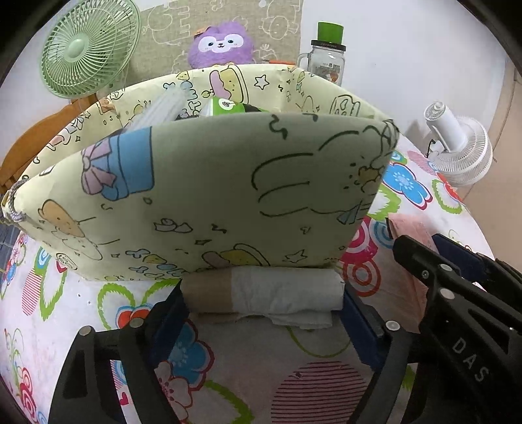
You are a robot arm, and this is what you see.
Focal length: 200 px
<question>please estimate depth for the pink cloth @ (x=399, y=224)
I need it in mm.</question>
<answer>122 mm</answer>
